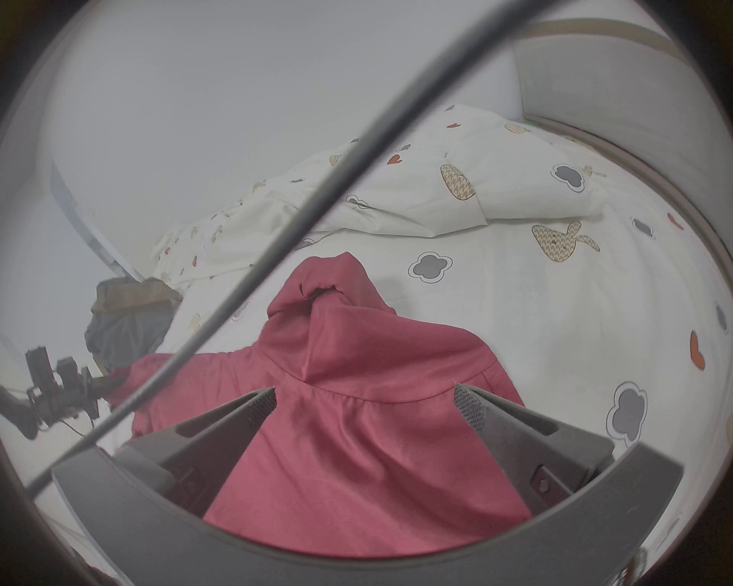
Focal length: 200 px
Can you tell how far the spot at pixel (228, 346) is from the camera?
About 24.7 cm.
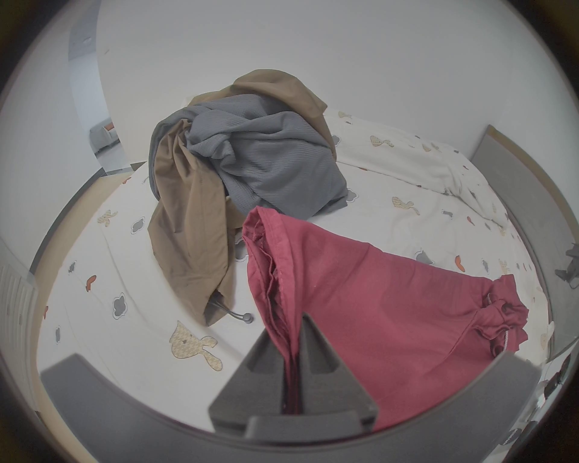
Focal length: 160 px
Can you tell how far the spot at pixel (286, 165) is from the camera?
About 19.2 cm.
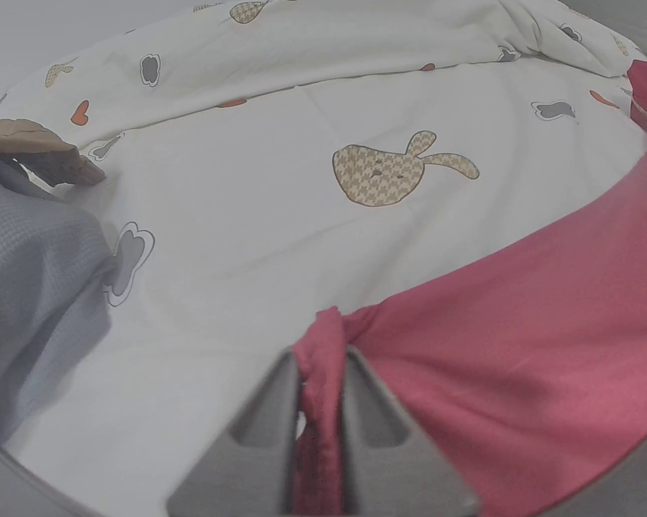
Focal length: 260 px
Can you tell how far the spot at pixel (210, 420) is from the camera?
About 7.9 cm.
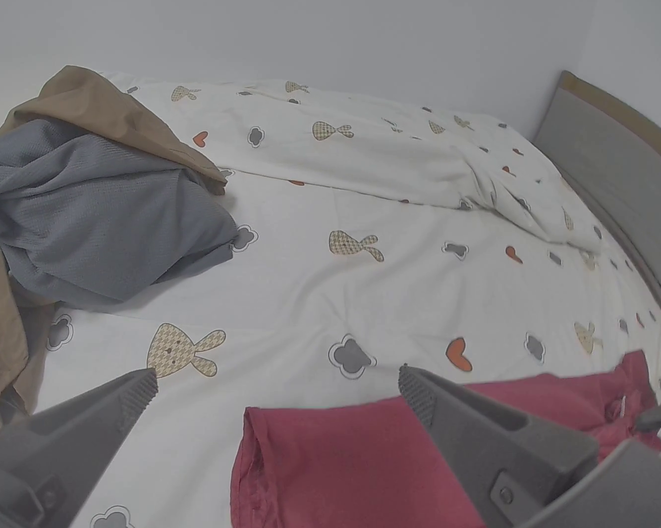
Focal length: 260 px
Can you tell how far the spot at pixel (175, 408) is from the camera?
About 18.9 cm.
